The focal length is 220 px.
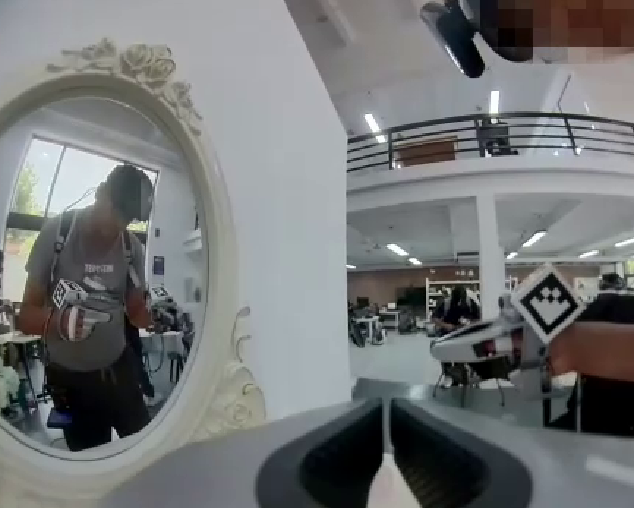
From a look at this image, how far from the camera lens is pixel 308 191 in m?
0.87

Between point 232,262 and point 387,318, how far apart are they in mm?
4742

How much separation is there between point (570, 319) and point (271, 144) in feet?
2.62

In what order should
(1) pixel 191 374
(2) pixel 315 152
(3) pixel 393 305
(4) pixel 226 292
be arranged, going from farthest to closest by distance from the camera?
(3) pixel 393 305 → (2) pixel 315 152 → (4) pixel 226 292 → (1) pixel 191 374

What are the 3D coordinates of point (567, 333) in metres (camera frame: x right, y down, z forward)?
(0.265, 0.076, 0.130)

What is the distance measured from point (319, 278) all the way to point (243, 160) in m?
0.50

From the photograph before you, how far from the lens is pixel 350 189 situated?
305.4 cm

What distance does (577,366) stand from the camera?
11.8 cm

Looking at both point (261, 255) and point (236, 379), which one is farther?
point (261, 255)

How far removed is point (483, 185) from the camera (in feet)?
6.82

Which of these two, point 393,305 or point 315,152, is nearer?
point 315,152

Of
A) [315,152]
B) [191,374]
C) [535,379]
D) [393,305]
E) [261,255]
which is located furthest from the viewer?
[393,305]

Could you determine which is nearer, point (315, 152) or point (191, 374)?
point (191, 374)

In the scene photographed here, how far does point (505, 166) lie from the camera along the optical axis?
1.92 metres

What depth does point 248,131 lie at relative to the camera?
0.60 meters

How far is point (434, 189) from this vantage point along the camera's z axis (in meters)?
2.41

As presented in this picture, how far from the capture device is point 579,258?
8.277ft

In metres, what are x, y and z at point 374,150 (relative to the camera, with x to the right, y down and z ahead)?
(0.838, -1.699, 3.405)

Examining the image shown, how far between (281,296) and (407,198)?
2.42 m

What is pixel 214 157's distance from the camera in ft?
1.67

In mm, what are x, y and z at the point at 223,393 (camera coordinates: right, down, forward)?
(-212, 278, 412)

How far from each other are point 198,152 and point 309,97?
68.4 cm

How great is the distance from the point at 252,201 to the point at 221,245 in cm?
16.2
